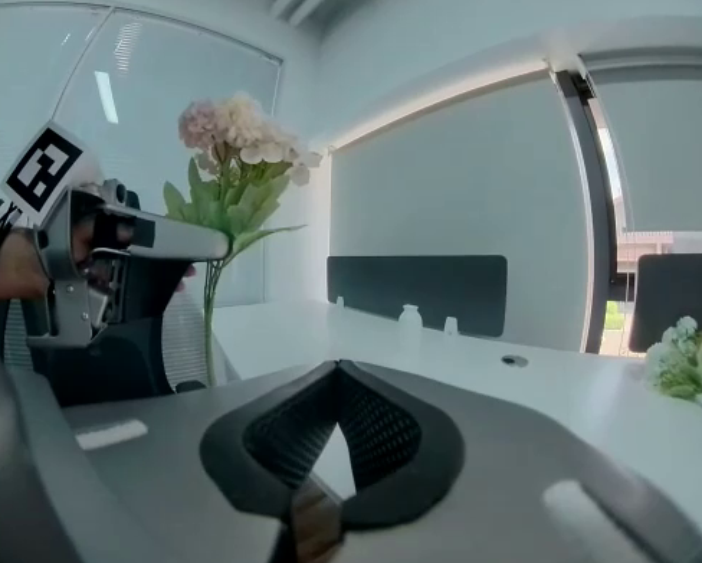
(1) From where this photo was taken, how far away is pixel (459, 72)?
Options: 84.7 cm | 57.8 cm
Solution: 57.8 cm
(2) Pixel (304, 300) is how far from the camera?
Options: 121.2 cm | 84.3 cm | 58.6 cm
Solution: 121.2 cm
(3) Is pixel (304, 81) out past 200 cm from the camera?
Options: Yes | No
Solution: No
